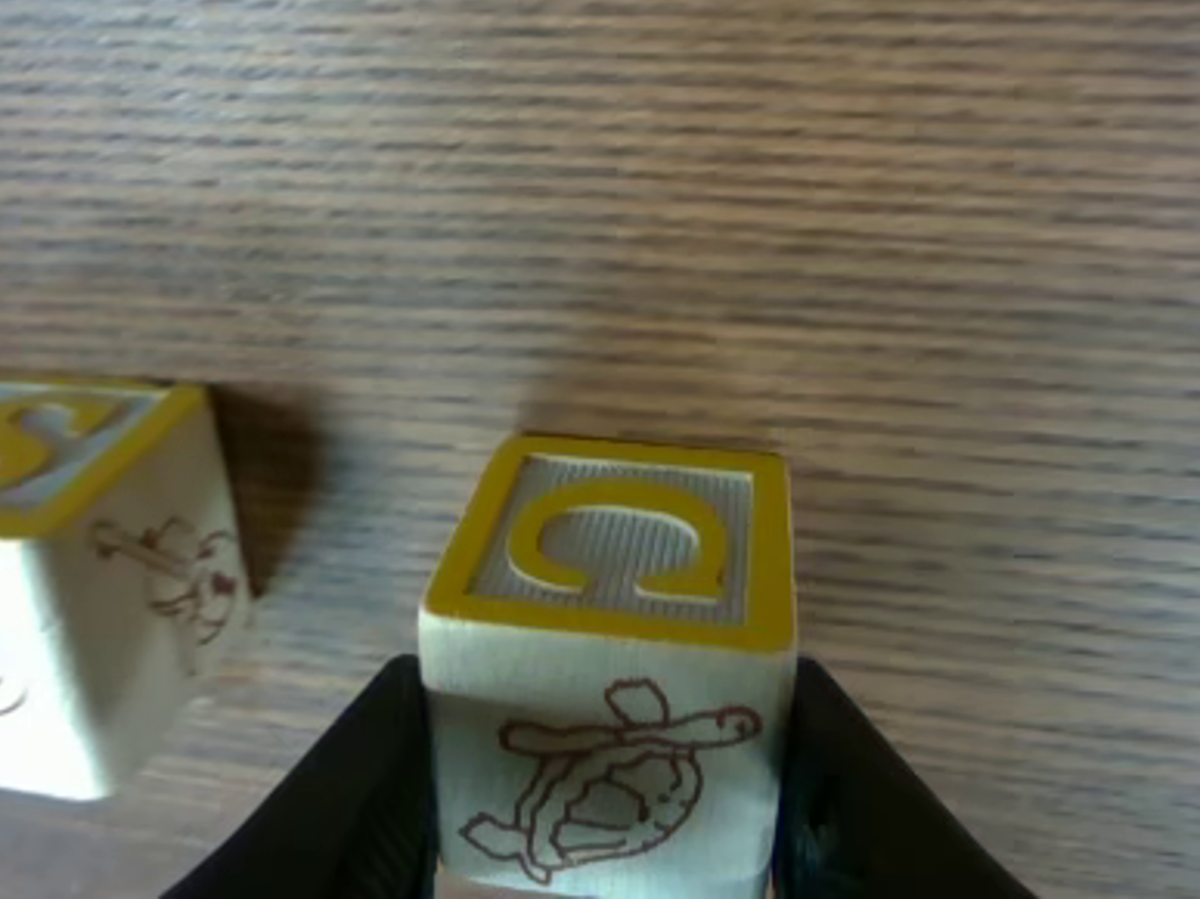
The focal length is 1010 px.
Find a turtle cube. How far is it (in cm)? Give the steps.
Pixel: (606, 615)
Edge pixels: (423, 655), (791, 682)
Apparent size = √((791 − 423)² + (682 − 655)²) = 369 px
Real size ≈ 2.8 cm
Distance from the camera = focal length × real size / apparent size = 1010 × 2.8 / 369 = 7.7 cm
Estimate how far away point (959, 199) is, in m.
0.088
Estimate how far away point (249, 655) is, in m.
0.125
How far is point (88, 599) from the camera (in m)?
0.089
